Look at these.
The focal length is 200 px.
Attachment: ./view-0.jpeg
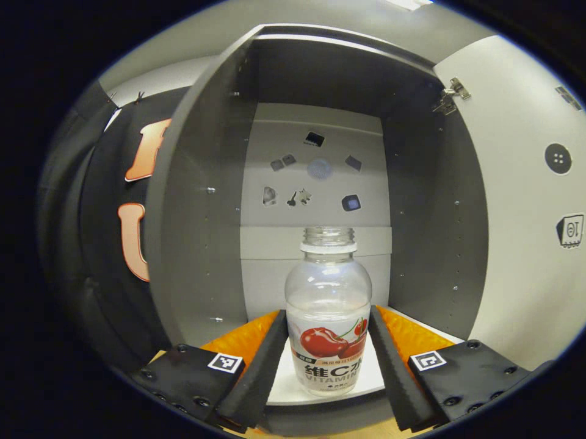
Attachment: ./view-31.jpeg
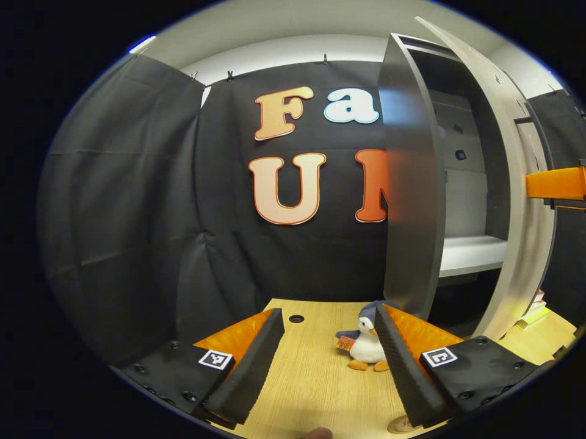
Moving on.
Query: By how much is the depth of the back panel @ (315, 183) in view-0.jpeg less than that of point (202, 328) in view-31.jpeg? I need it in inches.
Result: 9.8
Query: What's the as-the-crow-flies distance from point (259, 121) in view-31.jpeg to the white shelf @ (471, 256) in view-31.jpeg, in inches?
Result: 37.3
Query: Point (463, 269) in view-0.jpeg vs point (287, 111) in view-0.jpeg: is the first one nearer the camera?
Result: Yes.
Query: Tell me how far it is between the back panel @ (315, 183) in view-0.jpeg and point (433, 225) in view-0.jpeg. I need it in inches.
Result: 10.9
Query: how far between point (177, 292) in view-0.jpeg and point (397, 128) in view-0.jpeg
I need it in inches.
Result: 21.7
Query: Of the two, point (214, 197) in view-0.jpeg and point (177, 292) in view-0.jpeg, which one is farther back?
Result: point (214, 197) in view-0.jpeg
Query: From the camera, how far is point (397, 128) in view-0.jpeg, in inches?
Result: 15.8
